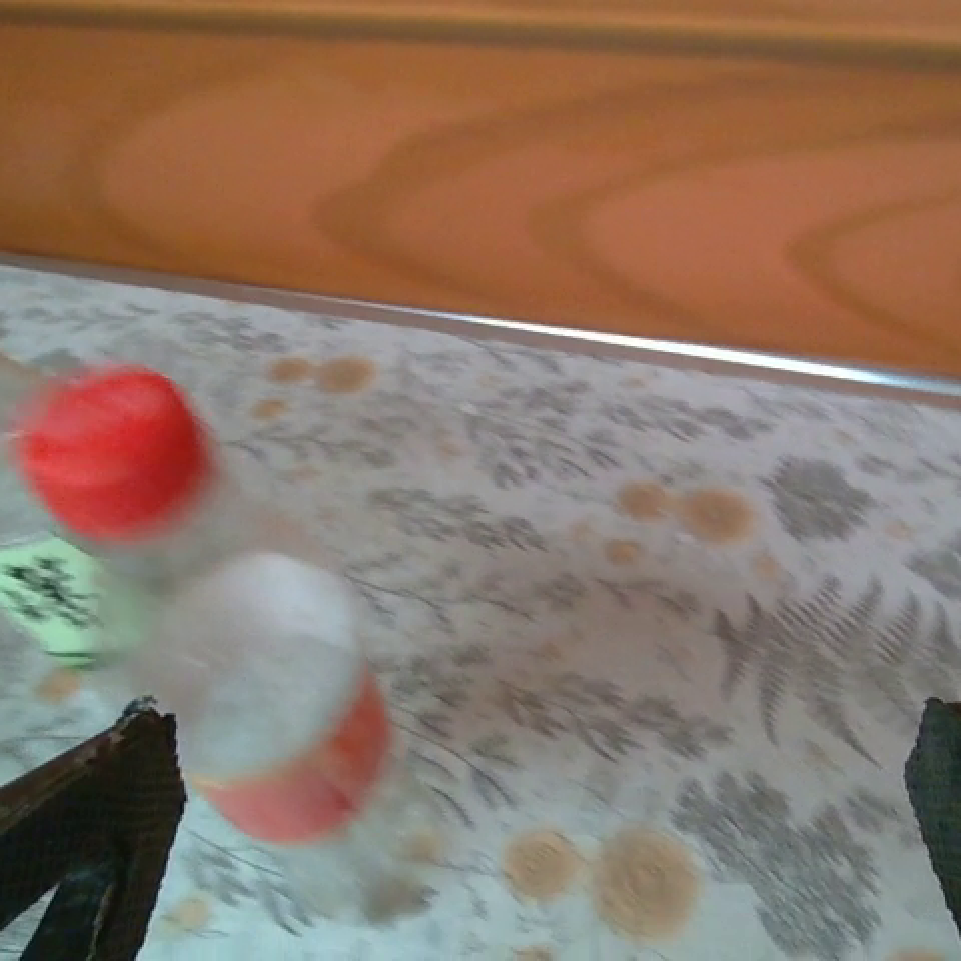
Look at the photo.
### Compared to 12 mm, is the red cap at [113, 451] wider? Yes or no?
Yes

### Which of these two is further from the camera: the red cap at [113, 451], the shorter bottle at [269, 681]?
shorter bottle

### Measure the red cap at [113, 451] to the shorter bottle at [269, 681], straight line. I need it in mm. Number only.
63

